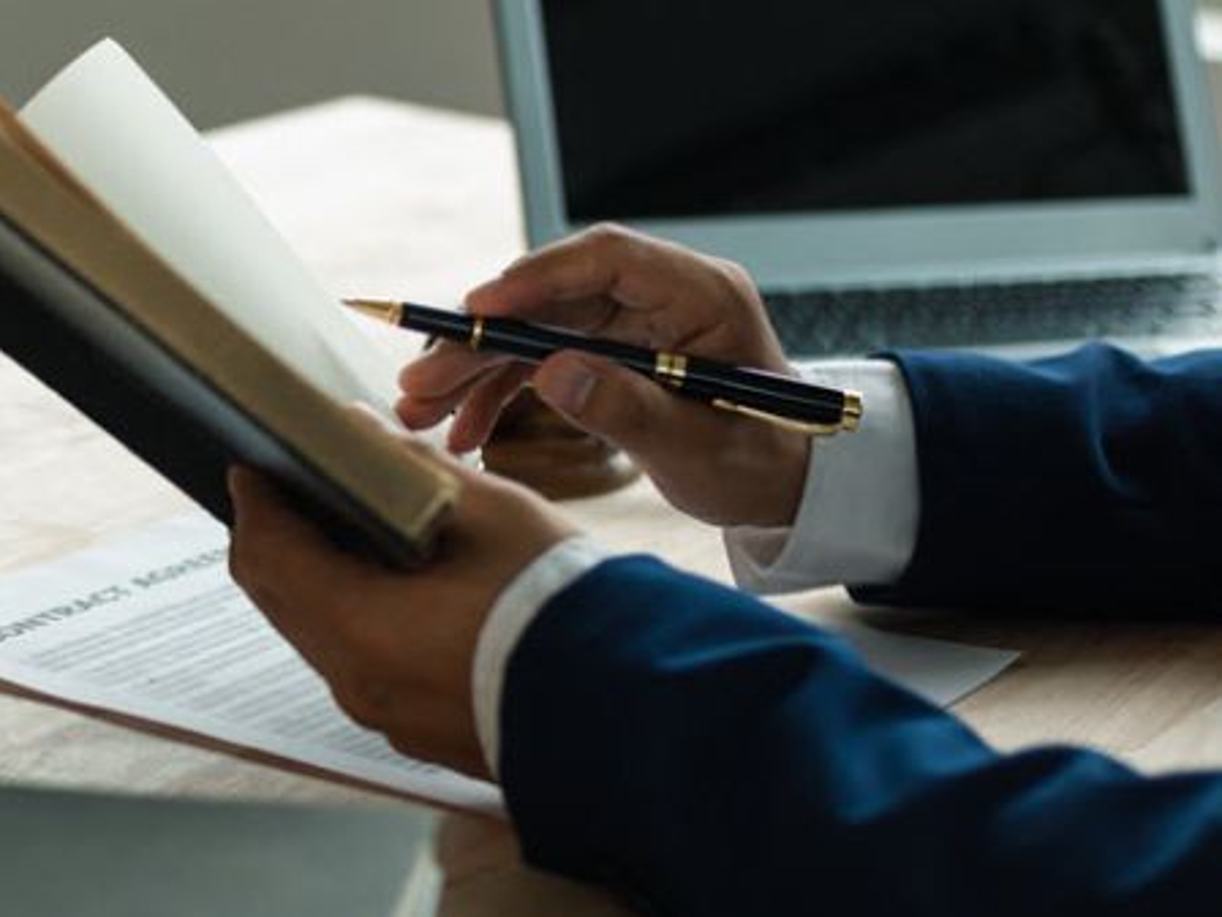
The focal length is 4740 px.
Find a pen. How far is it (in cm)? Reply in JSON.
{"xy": [638, 360], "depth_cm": 130.6}
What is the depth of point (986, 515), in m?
1.307
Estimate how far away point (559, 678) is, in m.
1.103
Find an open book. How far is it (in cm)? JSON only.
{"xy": [156, 297], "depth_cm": 110.0}
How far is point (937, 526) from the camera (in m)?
1.304
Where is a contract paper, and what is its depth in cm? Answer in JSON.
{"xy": [238, 662], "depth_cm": 127.0}
